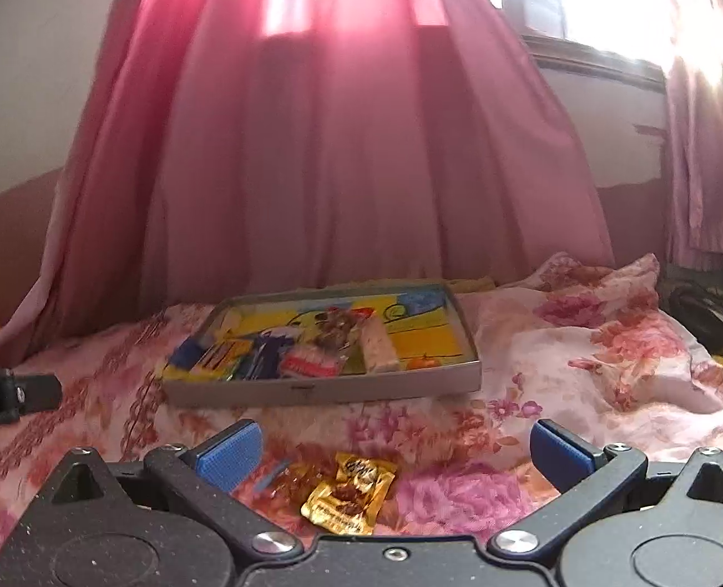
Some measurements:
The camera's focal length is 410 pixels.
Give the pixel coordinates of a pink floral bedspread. column 586, row 385
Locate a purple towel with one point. There isn't a purple towel in this view.
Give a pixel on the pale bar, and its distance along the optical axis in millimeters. column 378, row 349, 458 mm
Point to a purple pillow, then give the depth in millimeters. This photo doesn't show any purple pillow.
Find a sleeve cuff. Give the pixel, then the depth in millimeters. This image doesn't seem to have a sleeve cuff in it.
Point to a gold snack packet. column 350, row 493
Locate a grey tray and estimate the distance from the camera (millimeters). column 325, row 388, 410 mm
